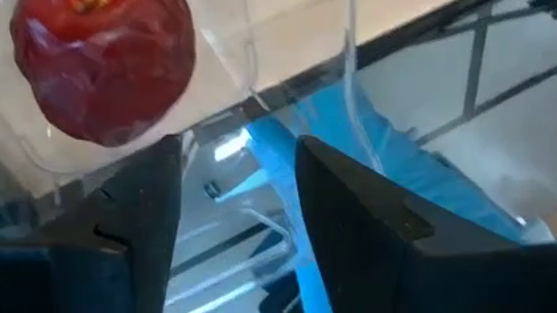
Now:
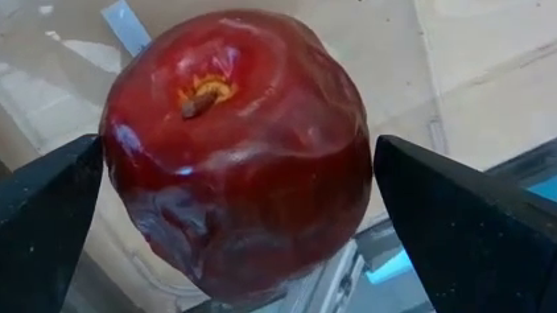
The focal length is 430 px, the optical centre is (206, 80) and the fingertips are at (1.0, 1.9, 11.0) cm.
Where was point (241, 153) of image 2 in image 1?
[114, 34]
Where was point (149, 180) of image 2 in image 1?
[53, 50]
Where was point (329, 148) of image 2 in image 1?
[166, 34]
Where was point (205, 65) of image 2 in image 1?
out of view
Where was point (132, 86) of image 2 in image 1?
out of view
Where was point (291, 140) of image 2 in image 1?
[143, 28]
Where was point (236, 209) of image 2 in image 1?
[111, 66]
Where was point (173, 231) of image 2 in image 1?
[68, 83]
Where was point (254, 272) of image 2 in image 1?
[117, 113]
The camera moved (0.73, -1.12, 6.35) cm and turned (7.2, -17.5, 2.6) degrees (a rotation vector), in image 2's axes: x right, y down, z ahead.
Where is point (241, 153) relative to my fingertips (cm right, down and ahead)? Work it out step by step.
In image 1: (114, 34)
Lens distortion: small
Without the rotation = (114, 34) rotated by (-7.2, 17.5, -2.6) degrees = (246, 90)
Shift in y = 90 - 153 = -63 px
Pixels from centre = 90 - 80 = 10 px
Depth = (focal length * move down - pixels from centre * move ahead) / shift = (430 * (-1.12) - 10 * 6.35) / (-63) = (-481.6 - 63.5) / (-63) = -545.1 / (-63) = 8.7 cm
Right of the camera = (x - centre x) * depth / focal length = (241 - 206) * 8.7 / 430 = 0.7 cm
Down from the camera = (y - centre y) * depth / focal length = (153 - 80) * 8.7 / 430 = 1.5 cm
From the fingertips = (right, down, depth) - fingertips = (0.7, 1.5, 8.7) - (1.0, 1.9, 11.0) = (-0.3, -0.4, -2.3) cm
If I closed now, would that point be between the fingertips? maybe
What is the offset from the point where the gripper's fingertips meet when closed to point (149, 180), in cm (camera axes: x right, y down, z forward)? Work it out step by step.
In image 1: (53, 50)
Lens distortion: small
Without the rotation = (53, 50) rotated by (-7.2, 17.5, -2.6) degrees = (191, 108)
Shift in y = 108 - 180 = -72 px
Pixels from centre = 108 - 80 = 28 px
Depth = (focal length * move down - pixels from centre * move ahead) / shift = (430 * (-1.12) - 28 * 6.35) / (-72) = (-481.6 - 177.8) / (-72) = -659.4 / (-72) = 9.2 cm
Right of the camera = (x - centre x) * depth / focal length = (149 - 206) * 9.2 / 430 = -1.2 cm
Down from the camera = (y - centre y) * depth / focal length = (180 - 80) * 9.2 / 430 = 2.1 cm
From the fingertips = (right, down, depth) - fingertips = (-1.2, 2.1, 9.2) - (1.0, 1.9, 11.0) = (-2.2, 0.2, -1.8) cm
If I closed now, would that point be between the fingertips? maybe
